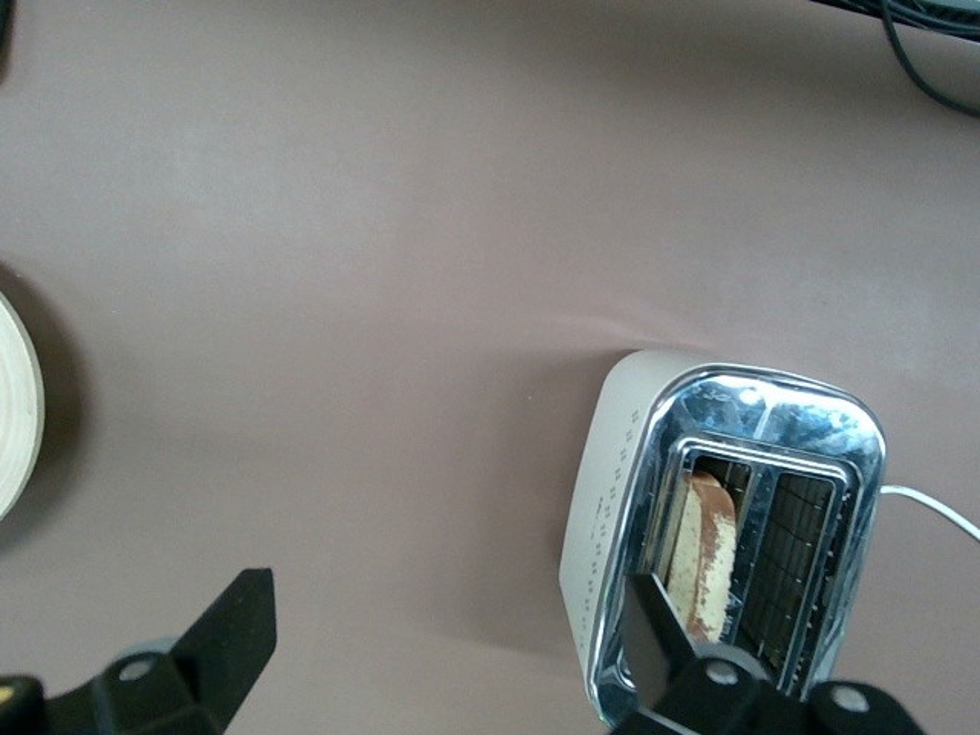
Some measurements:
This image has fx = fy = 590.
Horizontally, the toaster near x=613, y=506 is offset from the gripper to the right.
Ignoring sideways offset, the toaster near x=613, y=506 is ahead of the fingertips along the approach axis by 21.5cm.
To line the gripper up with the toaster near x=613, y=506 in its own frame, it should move 9.0cm right and 5.4cm down.
